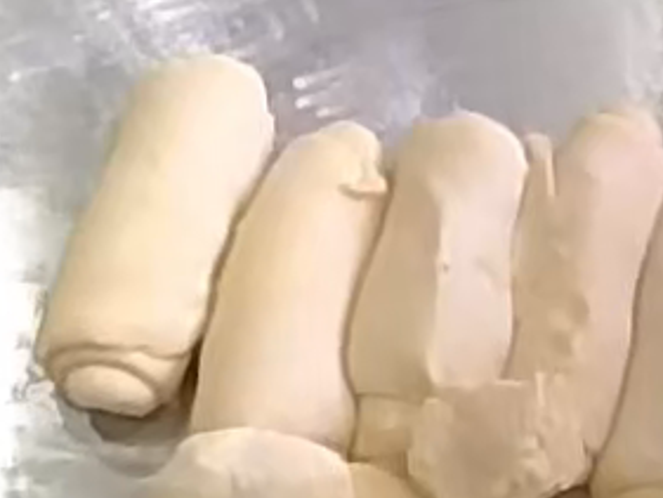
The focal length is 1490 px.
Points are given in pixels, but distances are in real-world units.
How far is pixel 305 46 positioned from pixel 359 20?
26mm

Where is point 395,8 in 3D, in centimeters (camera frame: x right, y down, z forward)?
(2.7, -10.1, 62.3)

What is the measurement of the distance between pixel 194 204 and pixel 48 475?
106 millimetres

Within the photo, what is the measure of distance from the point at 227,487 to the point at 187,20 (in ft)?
0.78

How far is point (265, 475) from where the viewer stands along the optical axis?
455mm

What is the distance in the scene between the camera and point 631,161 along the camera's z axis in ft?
1.78

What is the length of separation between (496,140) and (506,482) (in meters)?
0.15

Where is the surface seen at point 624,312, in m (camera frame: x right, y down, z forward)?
(0.102, 0.022, 0.514)

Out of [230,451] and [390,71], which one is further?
[390,71]

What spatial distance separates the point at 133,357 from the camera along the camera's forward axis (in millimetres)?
505

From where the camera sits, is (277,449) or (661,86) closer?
(277,449)

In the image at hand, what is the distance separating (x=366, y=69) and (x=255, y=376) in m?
0.16

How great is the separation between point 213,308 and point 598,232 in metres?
0.14

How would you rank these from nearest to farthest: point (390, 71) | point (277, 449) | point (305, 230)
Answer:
point (277, 449)
point (305, 230)
point (390, 71)

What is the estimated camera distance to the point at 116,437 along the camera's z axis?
0.53 m

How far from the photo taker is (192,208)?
537 millimetres

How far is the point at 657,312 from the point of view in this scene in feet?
1.68

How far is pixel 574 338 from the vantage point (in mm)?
499

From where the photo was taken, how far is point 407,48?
614 millimetres

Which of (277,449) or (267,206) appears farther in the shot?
(267,206)

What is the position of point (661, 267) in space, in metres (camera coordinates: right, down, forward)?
(0.117, 0.007, 0.521)

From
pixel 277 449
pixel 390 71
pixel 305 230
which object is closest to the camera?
pixel 277 449

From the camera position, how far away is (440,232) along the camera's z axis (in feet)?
1.69
